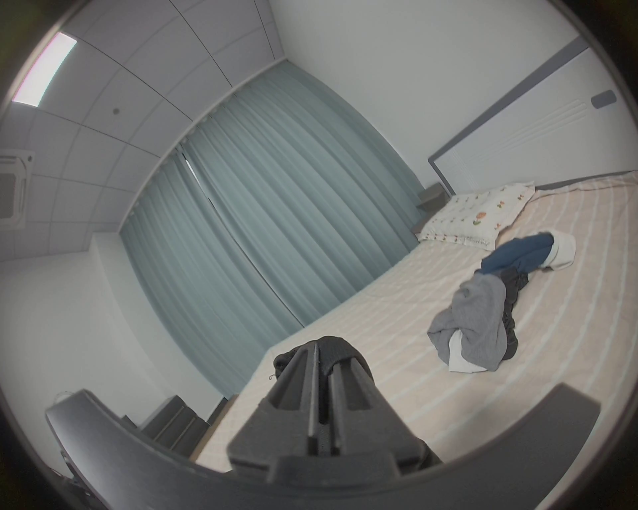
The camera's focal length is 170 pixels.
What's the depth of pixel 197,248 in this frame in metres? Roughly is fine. 1.6 m
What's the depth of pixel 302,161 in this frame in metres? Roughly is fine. 1.4 m
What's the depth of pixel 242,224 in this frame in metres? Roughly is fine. 1.5 m
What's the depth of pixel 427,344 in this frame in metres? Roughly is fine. 0.4 m
